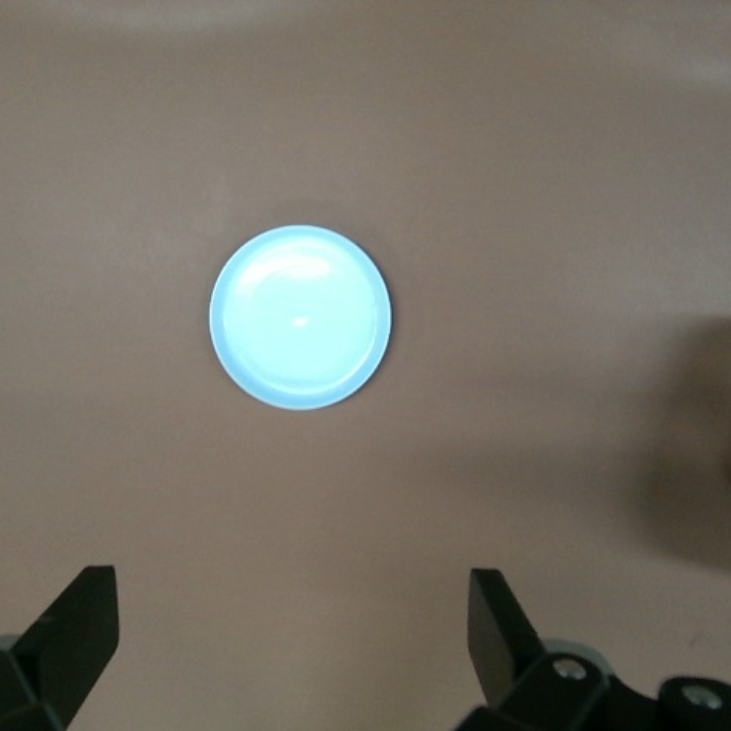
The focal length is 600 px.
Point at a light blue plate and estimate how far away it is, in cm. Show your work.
Position in the image: (299, 309)
Endpoints: (300, 225), (300, 409)
Span in pixels = 409 - 225 = 184 px
True span ≈ 18.7 cm
Distance = focal length × true span / span in pixels = 600 × 18.7 / 184 = 61.0 cm
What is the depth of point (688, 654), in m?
0.633
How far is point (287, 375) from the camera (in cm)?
62.8
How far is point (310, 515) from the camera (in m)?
0.651
